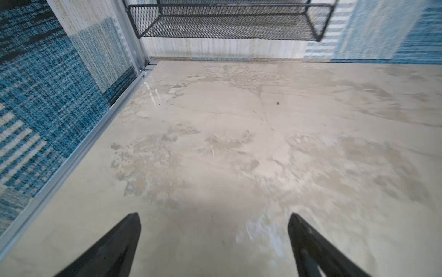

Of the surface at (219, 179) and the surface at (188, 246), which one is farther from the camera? The surface at (219, 179).
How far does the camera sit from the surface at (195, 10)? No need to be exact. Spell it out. Thirty-four centimetres.
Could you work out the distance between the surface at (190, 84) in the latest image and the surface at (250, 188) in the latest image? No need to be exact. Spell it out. Twenty-four centimetres.
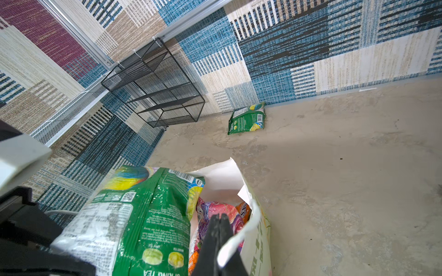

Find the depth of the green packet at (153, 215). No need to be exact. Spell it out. Sixteen centimetres.
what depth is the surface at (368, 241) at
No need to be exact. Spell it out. Twenty-eight centimetres.
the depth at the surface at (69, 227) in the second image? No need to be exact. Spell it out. Fifteen centimetres.
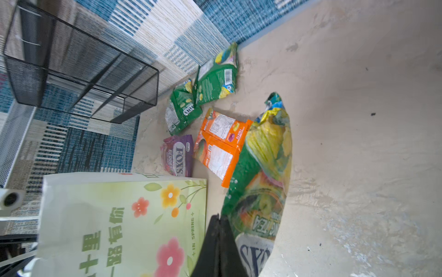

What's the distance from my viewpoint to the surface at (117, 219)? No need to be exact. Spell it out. Twenty-two centimetres.
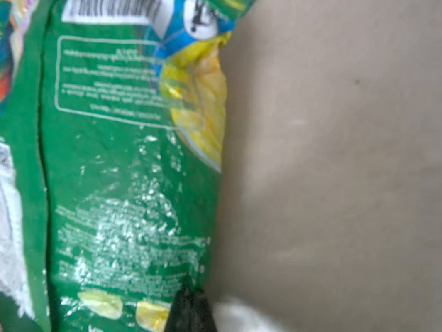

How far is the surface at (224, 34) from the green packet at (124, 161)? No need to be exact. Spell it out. Four centimetres.
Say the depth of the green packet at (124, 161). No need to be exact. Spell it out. Eight centimetres.
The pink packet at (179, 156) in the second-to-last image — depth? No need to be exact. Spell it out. Forty-two centimetres.
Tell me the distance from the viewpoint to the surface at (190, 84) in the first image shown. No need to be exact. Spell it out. Thirty-three centimetres.
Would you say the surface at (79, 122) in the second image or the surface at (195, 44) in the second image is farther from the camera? The surface at (79, 122) in the second image.
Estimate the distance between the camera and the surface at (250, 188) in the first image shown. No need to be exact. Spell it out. Eighteen centimetres.
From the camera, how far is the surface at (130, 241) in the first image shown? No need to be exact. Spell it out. Nine centimetres.
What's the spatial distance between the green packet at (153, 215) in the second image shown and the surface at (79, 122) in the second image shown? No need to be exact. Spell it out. Seventy-six centimetres.
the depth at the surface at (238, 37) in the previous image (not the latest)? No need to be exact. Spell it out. Forty-three centimetres.
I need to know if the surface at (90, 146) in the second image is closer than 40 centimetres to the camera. No.
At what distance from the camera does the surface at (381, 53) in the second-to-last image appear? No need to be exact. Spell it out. Twenty-two centimetres.
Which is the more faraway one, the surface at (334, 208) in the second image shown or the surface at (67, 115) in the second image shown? The surface at (67, 115) in the second image shown.
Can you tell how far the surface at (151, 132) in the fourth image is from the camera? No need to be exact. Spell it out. Eight centimetres.
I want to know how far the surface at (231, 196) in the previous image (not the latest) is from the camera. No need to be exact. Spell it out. Ten centimetres.
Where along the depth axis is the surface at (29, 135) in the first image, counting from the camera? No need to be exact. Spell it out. Twenty-three centimetres.
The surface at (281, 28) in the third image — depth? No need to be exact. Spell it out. Thirty-four centimetres.
